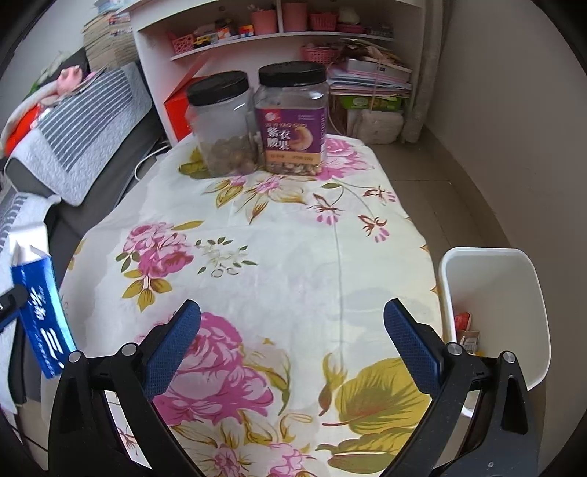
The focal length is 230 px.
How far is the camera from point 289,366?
196 mm

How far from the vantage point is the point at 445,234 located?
0.58 m

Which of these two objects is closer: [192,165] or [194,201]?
[194,201]

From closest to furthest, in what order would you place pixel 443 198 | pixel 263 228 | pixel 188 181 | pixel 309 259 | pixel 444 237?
pixel 309 259
pixel 263 228
pixel 188 181
pixel 444 237
pixel 443 198

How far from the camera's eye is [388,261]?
0.25 metres

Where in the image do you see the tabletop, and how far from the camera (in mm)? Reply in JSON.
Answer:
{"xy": [293, 257], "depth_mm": 267}

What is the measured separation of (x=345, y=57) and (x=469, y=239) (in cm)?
77.1

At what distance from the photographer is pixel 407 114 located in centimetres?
71.2

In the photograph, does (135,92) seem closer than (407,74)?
No

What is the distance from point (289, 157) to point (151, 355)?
311mm

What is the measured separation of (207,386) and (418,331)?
0.690 ft

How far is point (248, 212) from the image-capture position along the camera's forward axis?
1.021 feet

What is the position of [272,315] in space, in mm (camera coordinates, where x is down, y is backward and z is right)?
(80, -228, -23)

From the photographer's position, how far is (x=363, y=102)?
698 mm

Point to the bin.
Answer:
(495, 264)

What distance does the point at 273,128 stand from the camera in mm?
285

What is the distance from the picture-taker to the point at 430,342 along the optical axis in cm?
6.9

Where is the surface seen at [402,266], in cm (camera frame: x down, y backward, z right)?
(3.3, -24.8, 13.0)

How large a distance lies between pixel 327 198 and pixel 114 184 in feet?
2.83
